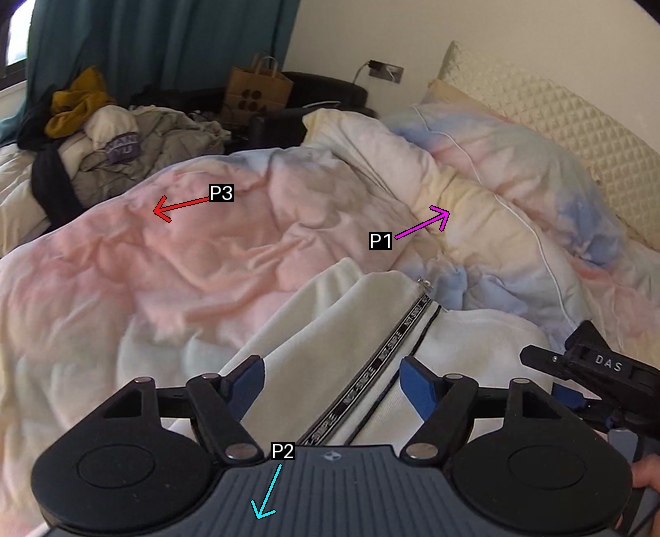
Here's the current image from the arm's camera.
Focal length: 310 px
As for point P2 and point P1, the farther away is point P1.
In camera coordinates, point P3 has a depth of 31.9 centimetres.
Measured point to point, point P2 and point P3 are 36.0 centimetres apart.
